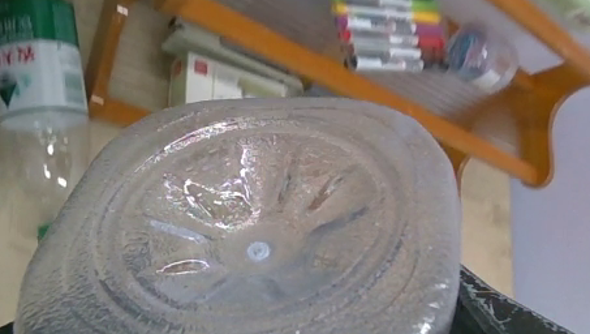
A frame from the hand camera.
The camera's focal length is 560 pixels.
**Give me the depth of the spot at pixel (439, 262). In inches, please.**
4.1in

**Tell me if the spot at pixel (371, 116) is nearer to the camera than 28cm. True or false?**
true

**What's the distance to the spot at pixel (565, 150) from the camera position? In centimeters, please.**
87.1cm

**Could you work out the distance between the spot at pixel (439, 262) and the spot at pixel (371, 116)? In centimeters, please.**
4.3cm

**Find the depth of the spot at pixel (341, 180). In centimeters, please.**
12.2cm

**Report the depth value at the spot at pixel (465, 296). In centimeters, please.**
10.2cm

